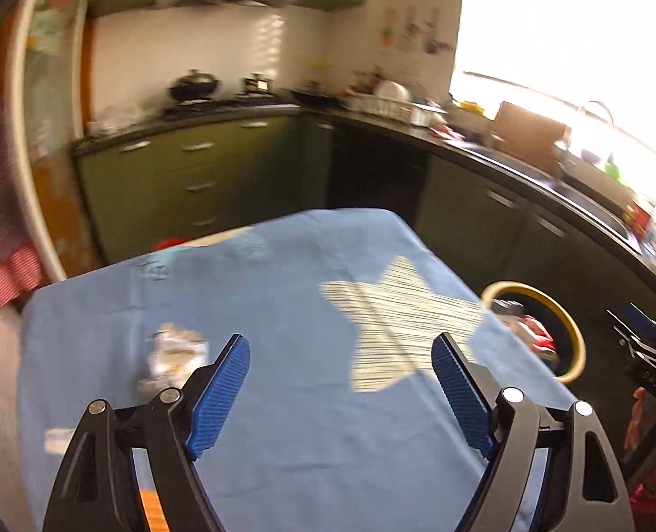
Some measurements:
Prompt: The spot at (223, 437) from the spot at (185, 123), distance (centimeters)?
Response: 136.7 cm

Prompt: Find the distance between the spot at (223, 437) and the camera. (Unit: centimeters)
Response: 18.0 cm

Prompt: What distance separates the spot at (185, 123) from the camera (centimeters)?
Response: 108.7 cm

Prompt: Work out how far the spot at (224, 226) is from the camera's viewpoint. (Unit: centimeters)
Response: 152.4 cm

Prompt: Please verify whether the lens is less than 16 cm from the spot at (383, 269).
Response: Nope

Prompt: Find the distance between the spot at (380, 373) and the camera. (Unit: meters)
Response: 0.243 m

